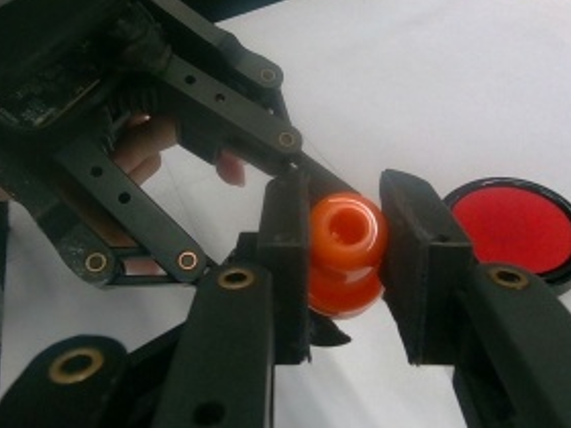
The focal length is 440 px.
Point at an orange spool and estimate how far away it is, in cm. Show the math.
Position in the image: (349, 225)
Edges: (348, 194), (348, 316)
Size in pixels = 316 - 194 = 122 px
Actual size ≈ 2.7 cm
Depth = focal length * actual size / size in pixels = 440 * 2.7 / 122 = 9.7 cm
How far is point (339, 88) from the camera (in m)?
0.348
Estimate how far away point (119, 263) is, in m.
0.110
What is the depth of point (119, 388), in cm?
5.5
